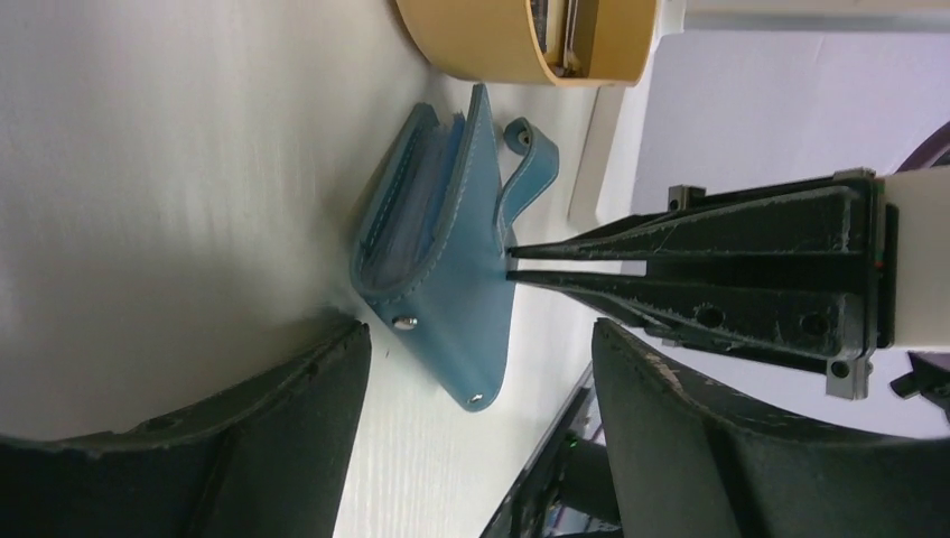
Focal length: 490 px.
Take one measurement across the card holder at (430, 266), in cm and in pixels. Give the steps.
Real size ≈ 8.3 cm
Opposite edges: (417, 357), (487, 90)
Apparent size = √((487 − 417)² + (357 − 90)²) = 276 px
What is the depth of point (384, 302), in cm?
12.1
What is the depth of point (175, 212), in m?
0.091
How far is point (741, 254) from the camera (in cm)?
17.4
